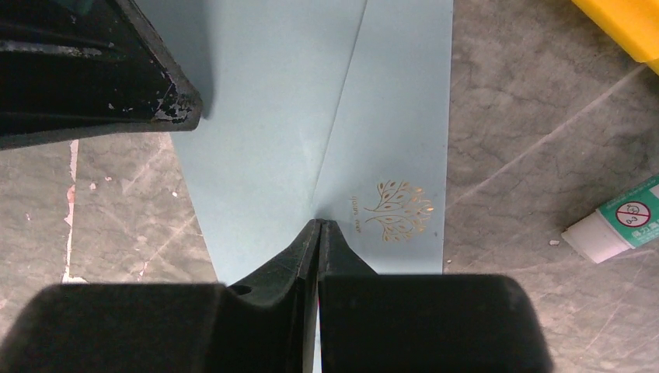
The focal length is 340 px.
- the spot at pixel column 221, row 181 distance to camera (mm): 144
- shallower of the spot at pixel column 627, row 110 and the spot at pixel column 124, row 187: spot at pixel column 627, row 110
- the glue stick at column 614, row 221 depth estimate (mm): 131
